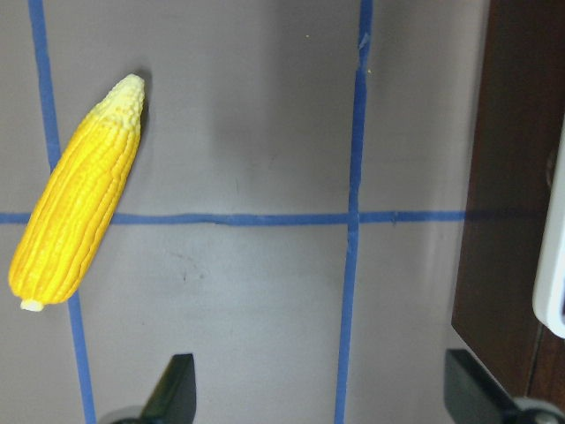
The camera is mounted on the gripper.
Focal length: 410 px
left or right: which way should the curved silvery handle move to be centred horizontally in the shot?
Left.
Which lateral direction in the image, right or left, should the corn be shifted to align with the gripper?
Right.
In the photo, which way is away from the curved silvery handle for the gripper, vertically speaking?
Down.
